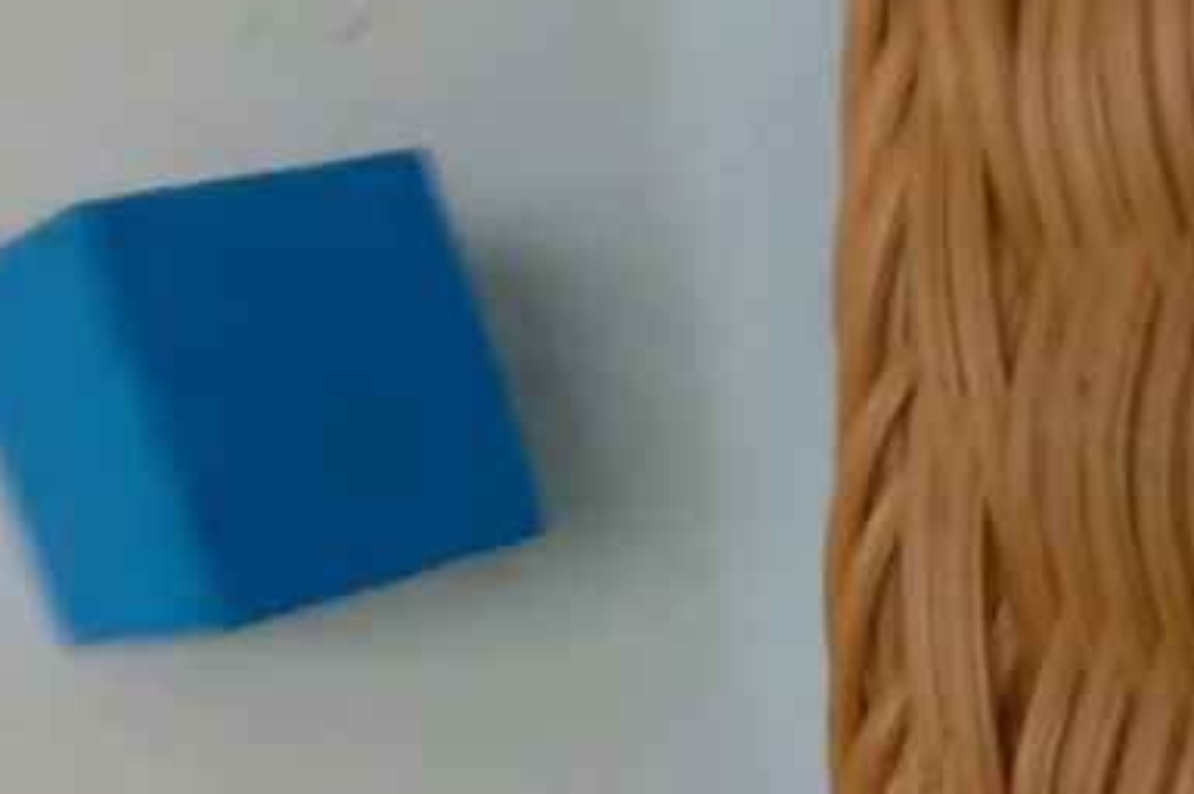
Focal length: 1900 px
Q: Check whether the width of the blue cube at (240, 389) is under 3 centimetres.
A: No
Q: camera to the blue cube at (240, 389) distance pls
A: The blue cube at (240, 389) has a depth from the camera of 22.6 centimetres.
